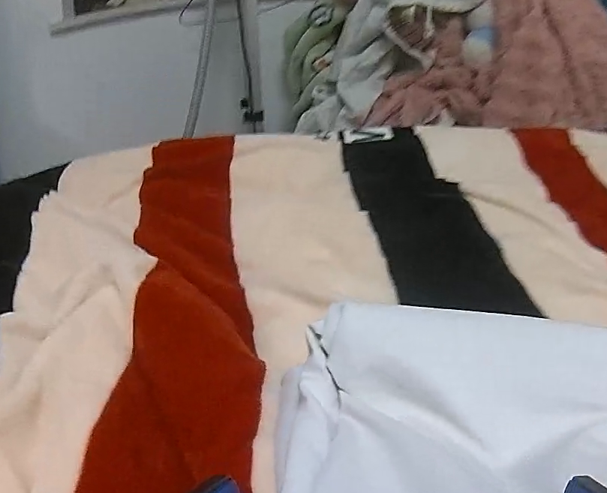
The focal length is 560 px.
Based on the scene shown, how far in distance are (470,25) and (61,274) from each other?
1.09m

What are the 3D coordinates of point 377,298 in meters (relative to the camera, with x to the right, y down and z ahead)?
(0.050, 0.035, 0.377)

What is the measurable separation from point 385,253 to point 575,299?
147 millimetres

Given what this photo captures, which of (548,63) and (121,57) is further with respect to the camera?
(121,57)

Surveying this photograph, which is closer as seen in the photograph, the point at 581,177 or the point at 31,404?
the point at 31,404

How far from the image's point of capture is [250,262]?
43.4 centimetres

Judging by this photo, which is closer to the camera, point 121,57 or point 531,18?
point 531,18

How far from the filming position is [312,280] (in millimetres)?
404

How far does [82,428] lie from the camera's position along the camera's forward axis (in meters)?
0.25

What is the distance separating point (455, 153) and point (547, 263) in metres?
0.25

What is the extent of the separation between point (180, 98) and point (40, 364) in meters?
1.52

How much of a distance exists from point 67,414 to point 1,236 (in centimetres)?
23.8

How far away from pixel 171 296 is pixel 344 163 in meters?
0.29

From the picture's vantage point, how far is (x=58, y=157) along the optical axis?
5.760ft

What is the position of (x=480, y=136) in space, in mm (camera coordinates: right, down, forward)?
(204, -136, 639)

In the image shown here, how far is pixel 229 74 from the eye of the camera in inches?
59.98

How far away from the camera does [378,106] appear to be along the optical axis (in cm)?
124.3

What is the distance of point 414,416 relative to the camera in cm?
20.1

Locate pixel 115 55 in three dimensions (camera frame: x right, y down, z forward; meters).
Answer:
(-0.611, -0.618, 1.649)

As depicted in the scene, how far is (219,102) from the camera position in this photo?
1565mm

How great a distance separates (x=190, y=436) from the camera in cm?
26.2

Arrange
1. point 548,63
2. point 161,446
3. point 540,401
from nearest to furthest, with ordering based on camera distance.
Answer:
point 540,401
point 161,446
point 548,63

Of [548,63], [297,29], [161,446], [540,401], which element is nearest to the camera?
[540,401]
